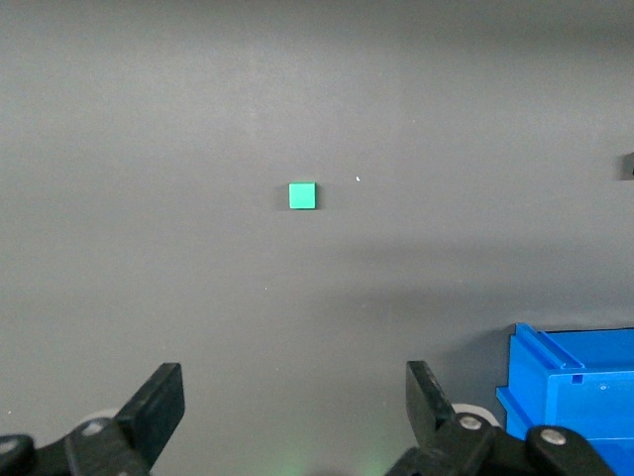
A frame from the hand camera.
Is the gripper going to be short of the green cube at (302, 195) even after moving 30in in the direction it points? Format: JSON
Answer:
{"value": false}
